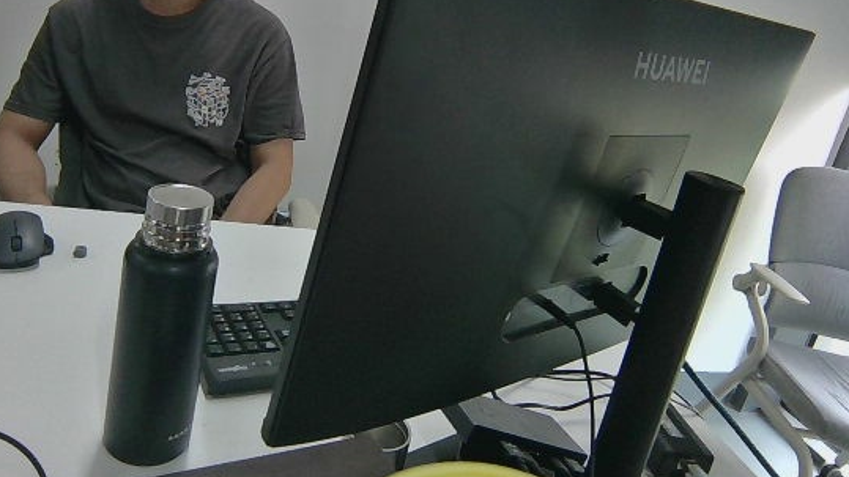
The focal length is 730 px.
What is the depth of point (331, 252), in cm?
39.8
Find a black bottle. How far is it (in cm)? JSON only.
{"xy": [169, 262], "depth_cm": 53.8}
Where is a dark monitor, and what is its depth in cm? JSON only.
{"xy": [530, 93], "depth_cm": 43.4}
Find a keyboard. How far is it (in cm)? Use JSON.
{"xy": [246, 332], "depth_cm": 76.6}
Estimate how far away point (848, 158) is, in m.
2.081
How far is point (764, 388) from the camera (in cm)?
172.4
